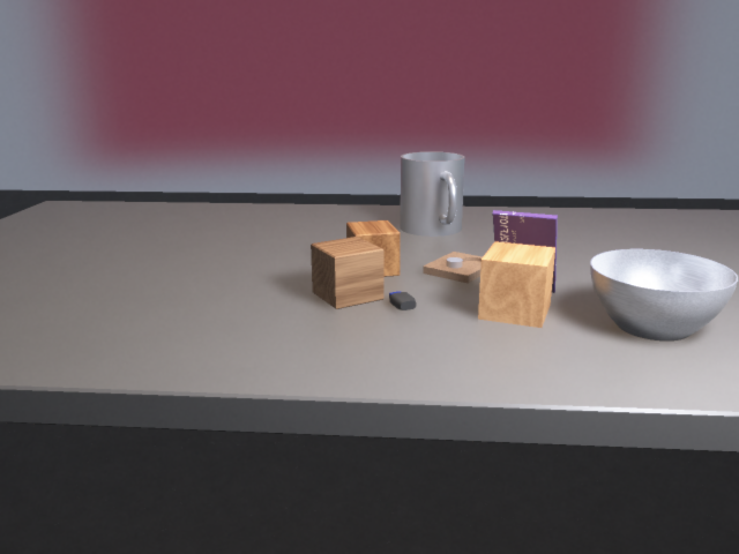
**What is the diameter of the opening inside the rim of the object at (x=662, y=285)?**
about 10.7 cm

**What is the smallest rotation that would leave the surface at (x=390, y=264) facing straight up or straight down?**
about 90 degrees

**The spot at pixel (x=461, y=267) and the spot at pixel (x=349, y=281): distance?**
about 14.3 cm

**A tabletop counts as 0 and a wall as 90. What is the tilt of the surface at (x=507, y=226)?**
about 60 degrees

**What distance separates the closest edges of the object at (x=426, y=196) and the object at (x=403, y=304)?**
about 19.8 cm

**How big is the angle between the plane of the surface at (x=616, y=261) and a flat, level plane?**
about 78 degrees

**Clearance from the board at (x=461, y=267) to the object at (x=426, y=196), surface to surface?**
about 6.6 cm

